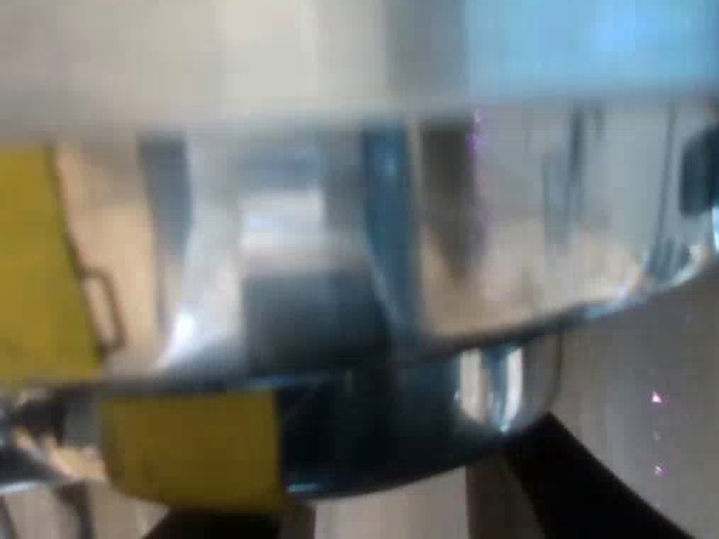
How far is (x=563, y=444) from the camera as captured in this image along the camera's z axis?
0.088 m

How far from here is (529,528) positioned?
0.263ft

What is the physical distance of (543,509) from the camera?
0.078 metres

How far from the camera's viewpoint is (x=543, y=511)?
0.254 ft

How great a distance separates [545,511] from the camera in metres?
0.077
